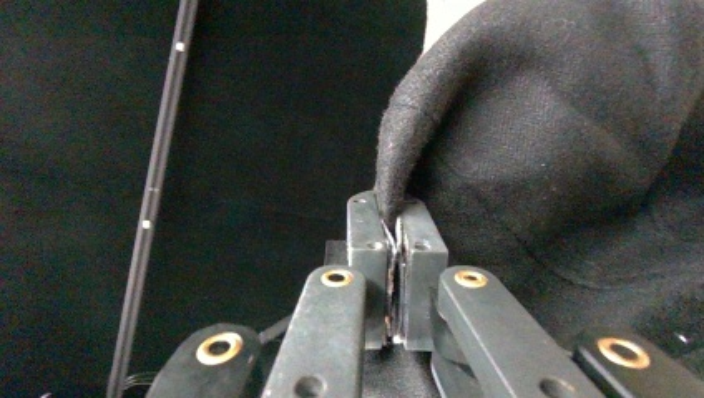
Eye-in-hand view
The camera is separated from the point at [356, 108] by 137 cm.
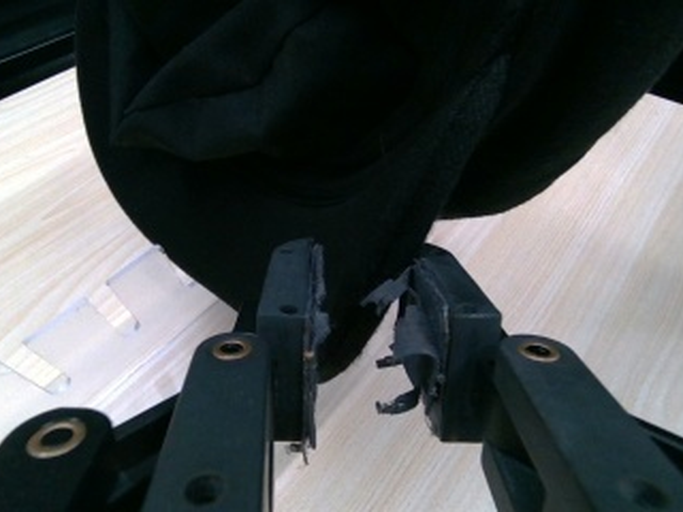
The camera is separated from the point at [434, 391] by 8 cm.
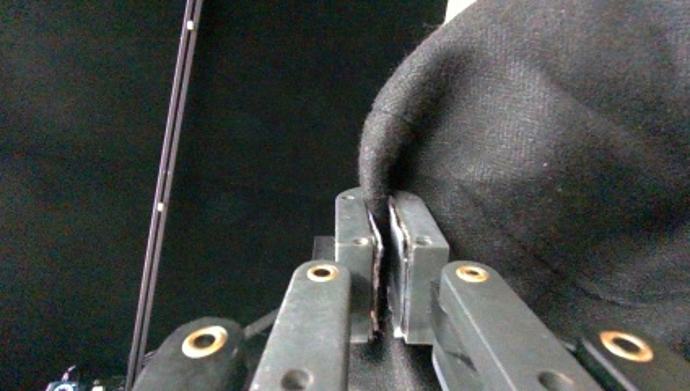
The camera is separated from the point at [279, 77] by 118 cm.
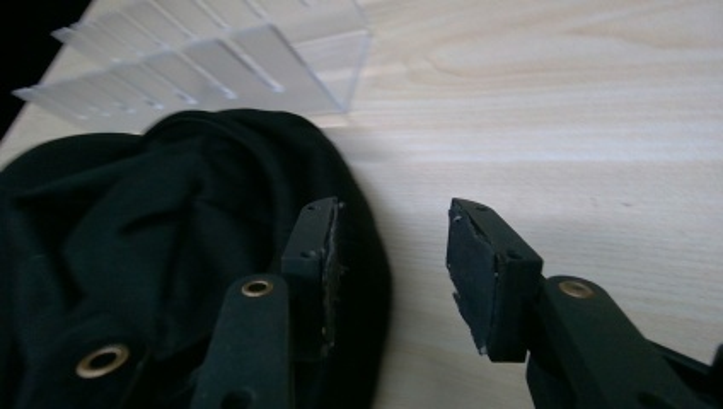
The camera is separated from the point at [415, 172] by 18 cm.
